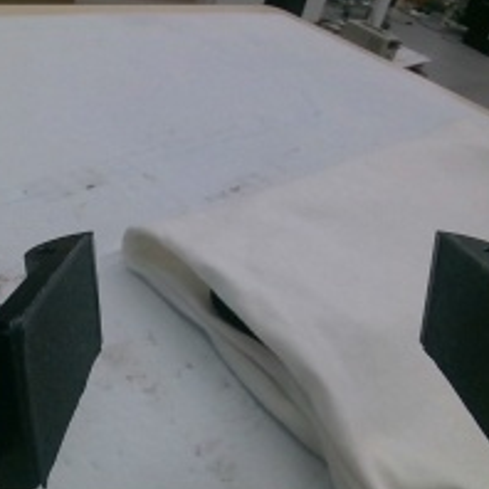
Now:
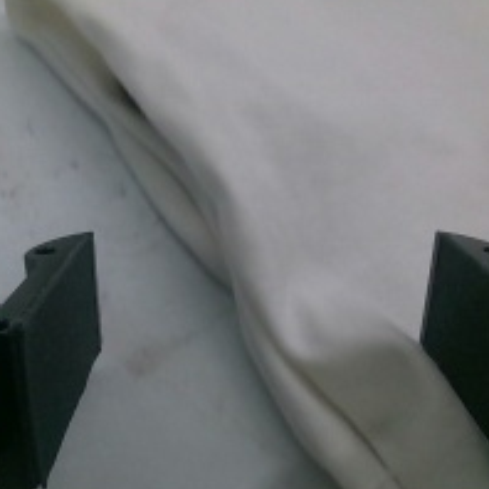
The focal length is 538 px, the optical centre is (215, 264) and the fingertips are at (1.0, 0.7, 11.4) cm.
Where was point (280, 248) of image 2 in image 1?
[357, 422]
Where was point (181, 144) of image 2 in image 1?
[281, 352]
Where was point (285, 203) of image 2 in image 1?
[353, 390]
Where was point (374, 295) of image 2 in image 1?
[422, 451]
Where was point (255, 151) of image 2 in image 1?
[329, 353]
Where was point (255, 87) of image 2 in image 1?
[318, 306]
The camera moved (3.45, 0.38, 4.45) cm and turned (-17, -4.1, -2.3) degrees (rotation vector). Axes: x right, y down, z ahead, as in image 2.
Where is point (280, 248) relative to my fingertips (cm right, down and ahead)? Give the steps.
Match in image 1: (357, 422)
Lens distortion: small
Corrected for the turn = (357, 422) rotated by (17, 4.1, 2.3) degrees = (389, 266)
Shift in x = 389 − 280 = 109 px
Pixels from centre = 389 − 215 = 174 px
Depth = (focal length × move right − pixels from centre × move ahead) / shift = (538 × 3.45 − 174 × 4.45) / 109 = (1856.1 − 774.3) / 109 = 1081.8 / 109 = 9.9 cm
Right of the camera = (x − centre x) × depth / focal length = (280 − 215) × 9.9 / 538 = 1.2 cm
Down from the camera = (y − centre y) × depth / focal length = (248 − 264) × 9.9 / 538 = -0.3 cm
From the fingertips = (right, down, depth) − fingertips = (1.2, -0.3, 9.9) − (1.0, 0.7, 11.4) = (0.2, -1.0, -1.5) cm
Is that point where the fingertips would close? maybe
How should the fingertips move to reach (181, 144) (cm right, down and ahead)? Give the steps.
Match in image 1: (281, 352)
Lens distortion: small
Corrected for the turn = (281, 352) rotated by (17, 4.1, 2.3) degrees = (320, 195)
Shift in x = 320 − 181 = 139 px
Pixels from centre = 320 − 215 = 105 px
Depth = (focal length × move right − pixels from centre × move ahead) / shift = (538 × 3.45 − 105 × 4.45) / 139 = (1856.1 − 467.25) / 139 = 1388.85 / 139 = 10.0 cm
Right of the camera = (x − centre x) × depth / focal length = (181 − 215) × 10.0 / 538 = -0.6 cm
Down from the camera = (y − centre y) × depth / focal length = (144 − 264) × 10.0 / 538 = -2.2 cm
From the fingertips = (right, down, depth) − fingertips = (-0.6, -2.2, 10.0) − (1.0, 0.7, 11.4) = (-1.6, -2.9, -1.4) cm
Is that point where the fingertips would close? no
